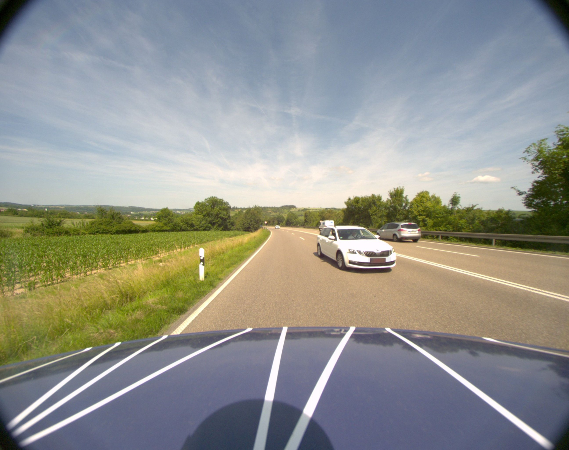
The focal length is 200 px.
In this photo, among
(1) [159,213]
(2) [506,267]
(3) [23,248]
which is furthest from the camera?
(1) [159,213]

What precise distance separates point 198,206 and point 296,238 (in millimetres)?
48707

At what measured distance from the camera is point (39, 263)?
10.7 metres

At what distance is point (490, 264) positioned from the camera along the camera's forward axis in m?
7.86

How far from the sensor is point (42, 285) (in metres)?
8.46

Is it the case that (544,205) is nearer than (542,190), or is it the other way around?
(542,190)

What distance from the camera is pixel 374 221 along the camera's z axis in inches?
1313

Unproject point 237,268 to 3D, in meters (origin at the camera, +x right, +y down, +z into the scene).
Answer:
(-1.95, 1.64, 8.02)

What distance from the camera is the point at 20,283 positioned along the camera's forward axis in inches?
321

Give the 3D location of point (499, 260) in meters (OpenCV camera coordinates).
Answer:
(9.35, 1.43, 8.75)

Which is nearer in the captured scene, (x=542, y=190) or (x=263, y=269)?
(x=263, y=269)

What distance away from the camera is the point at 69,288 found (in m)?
7.91

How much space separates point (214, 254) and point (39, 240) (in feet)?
87.6

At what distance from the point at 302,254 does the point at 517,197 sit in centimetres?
1416

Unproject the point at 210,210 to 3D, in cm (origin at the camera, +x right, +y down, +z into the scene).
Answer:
(-2519, -546, 6706)

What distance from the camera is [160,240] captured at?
2586cm

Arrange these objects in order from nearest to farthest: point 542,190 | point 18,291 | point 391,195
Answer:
point 18,291 < point 542,190 < point 391,195

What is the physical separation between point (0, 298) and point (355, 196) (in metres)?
42.5

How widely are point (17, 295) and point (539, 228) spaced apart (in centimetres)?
2529

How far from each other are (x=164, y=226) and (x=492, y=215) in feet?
177

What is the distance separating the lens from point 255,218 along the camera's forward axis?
6832cm

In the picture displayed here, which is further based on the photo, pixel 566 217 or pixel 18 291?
pixel 566 217

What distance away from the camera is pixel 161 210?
156ft
